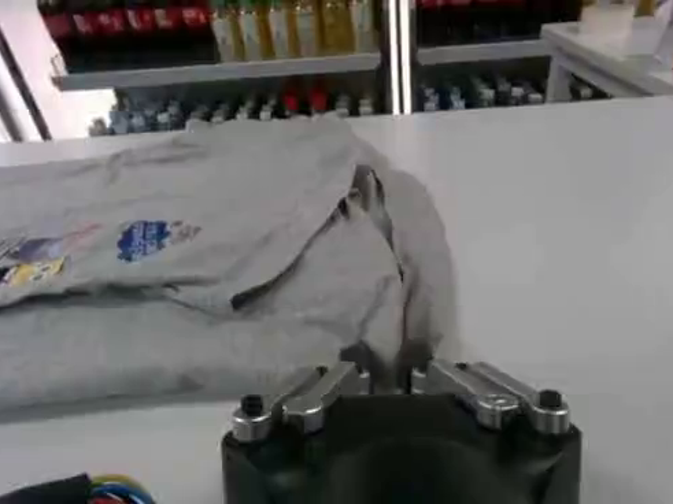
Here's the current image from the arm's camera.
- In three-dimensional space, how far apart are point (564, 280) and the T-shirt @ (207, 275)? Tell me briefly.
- 8.7 inches
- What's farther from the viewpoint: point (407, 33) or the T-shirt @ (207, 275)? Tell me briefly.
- Point (407, 33), I'd say.
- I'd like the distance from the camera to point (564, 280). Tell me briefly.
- Around 10.5 inches.
